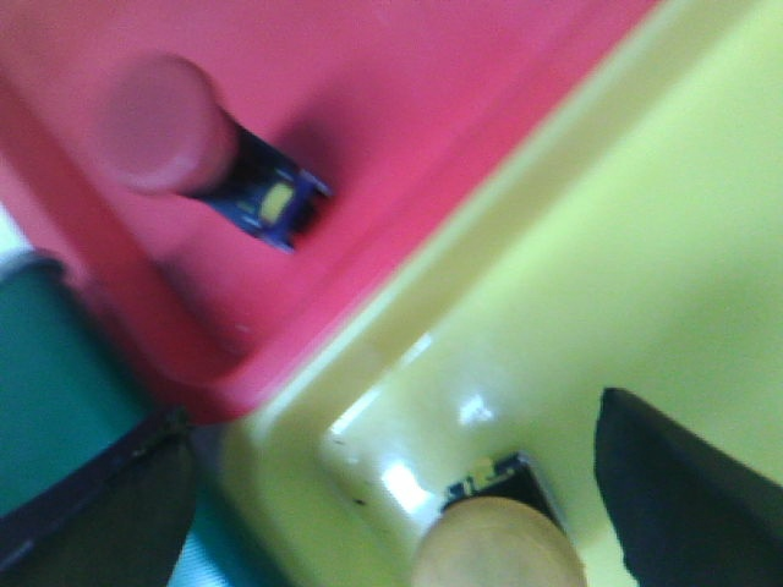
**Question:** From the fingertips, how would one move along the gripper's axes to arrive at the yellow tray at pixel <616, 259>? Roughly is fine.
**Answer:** right: 7 centimeters, up: 1 centimeter and forward: 9 centimeters

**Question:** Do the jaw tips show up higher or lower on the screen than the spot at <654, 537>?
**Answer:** higher

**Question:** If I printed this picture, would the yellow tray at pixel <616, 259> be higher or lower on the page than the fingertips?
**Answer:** higher

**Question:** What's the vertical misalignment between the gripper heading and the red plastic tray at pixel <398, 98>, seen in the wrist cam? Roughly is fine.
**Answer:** up: 5 centimeters

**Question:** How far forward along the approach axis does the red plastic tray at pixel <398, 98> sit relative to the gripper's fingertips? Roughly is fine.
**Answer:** about 14 centimeters

